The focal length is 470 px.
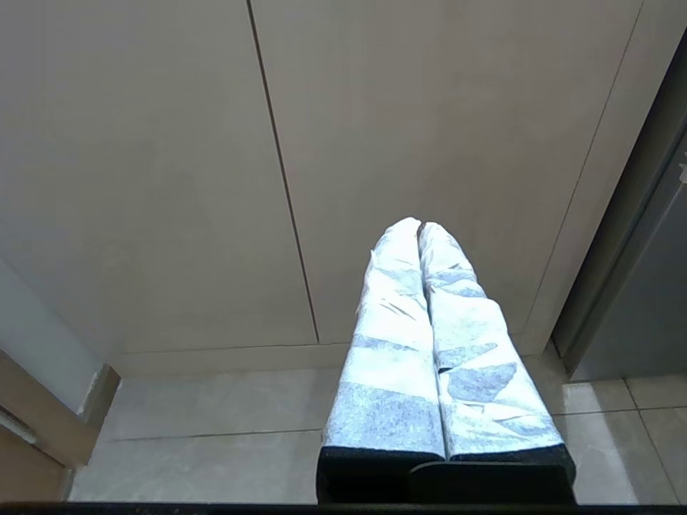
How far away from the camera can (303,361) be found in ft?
3.84

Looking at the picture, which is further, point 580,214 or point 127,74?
point 580,214

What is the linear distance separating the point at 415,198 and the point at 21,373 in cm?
77.2

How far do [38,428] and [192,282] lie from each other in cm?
39.9

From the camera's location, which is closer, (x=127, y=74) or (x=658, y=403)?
(x=127, y=74)

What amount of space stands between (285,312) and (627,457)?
80.3 cm

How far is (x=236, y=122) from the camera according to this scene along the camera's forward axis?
0.67m

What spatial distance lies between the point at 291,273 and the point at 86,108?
426 millimetres

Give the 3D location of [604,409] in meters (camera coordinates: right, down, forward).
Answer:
(0.602, 0.351, 1.049)

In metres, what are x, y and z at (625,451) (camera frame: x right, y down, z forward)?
(0.615, 0.424, 0.985)

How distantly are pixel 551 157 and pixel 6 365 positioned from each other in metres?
0.98

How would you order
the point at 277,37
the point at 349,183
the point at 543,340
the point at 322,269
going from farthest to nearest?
the point at 543,340, the point at 322,269, the point at 349,183, the point at 277,37

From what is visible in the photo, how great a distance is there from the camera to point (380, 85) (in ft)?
2.08

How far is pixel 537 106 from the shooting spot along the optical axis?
65.2 centimetres

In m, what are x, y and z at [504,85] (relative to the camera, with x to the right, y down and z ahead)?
(0.217, -0.233, 0.630)

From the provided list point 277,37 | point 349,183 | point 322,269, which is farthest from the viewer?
point 322,269

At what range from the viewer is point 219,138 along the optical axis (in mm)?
691

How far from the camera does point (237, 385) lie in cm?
117.2

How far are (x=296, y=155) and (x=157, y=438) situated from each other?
767 mm

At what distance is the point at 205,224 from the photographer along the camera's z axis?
81.6 cm

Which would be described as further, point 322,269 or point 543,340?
point 543,340

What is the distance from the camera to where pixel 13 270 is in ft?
2.87

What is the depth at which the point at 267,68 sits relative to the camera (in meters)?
0.61
